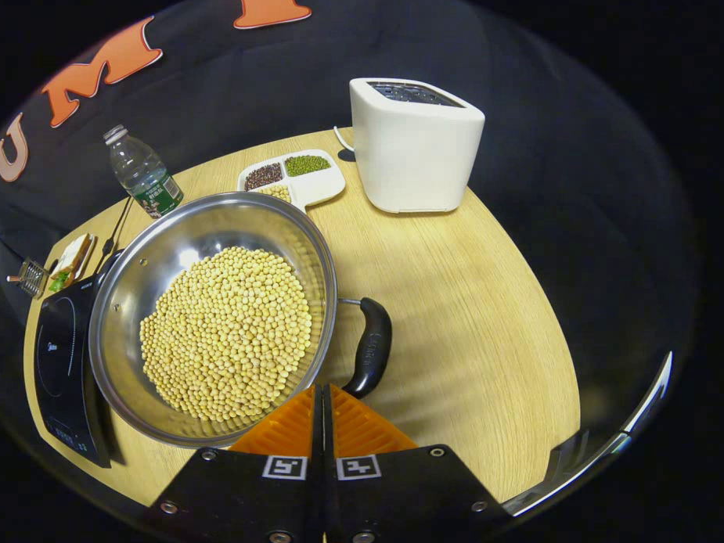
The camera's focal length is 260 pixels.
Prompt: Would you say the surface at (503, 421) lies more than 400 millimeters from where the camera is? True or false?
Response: False

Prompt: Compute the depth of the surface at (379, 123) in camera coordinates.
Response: About 189 millimeters

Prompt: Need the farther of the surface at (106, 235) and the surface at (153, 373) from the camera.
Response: The surface at (106, 235)

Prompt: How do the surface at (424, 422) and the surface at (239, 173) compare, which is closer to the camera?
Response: The surface at (424, 422)

